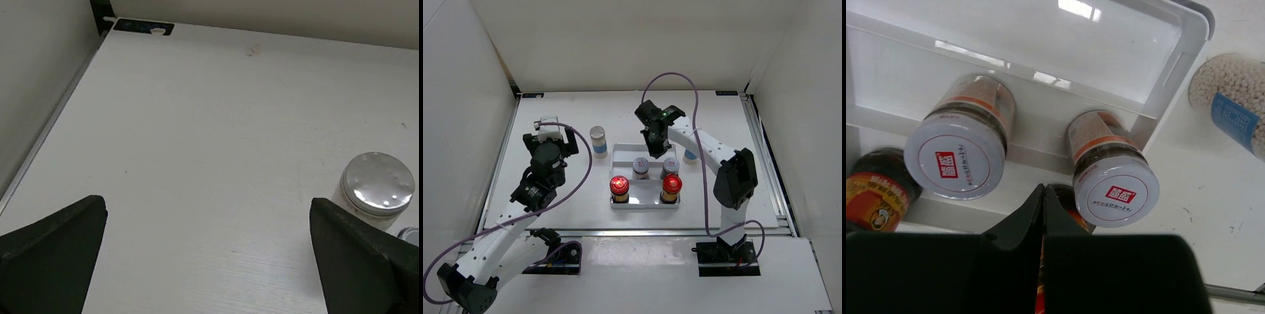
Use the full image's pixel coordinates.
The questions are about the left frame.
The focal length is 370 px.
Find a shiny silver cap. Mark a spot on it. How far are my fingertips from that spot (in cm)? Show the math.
Where the fingertips would meet: pixel (206, 205), depth ≈ 14.9 cm
Shiny silver cap: pixel (377, 186), depth ≈ 30.4 cm
Ahead = object depth - fingertip depth = 30.4 - 14.9 = 15.5 cm
Right of the fingertips ≈ 13.7 cm
Down from the fingertips ≈ 0.2 cm
Straight-line distance = √(ahead² + right² + down²) = √(15.5² + 13.7² + 0.2²) = 20.7 cm
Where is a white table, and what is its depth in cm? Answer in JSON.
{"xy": [226, 104], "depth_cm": 56.1}
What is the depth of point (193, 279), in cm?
41.8
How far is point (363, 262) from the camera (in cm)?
9.3
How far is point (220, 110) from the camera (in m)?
0.554
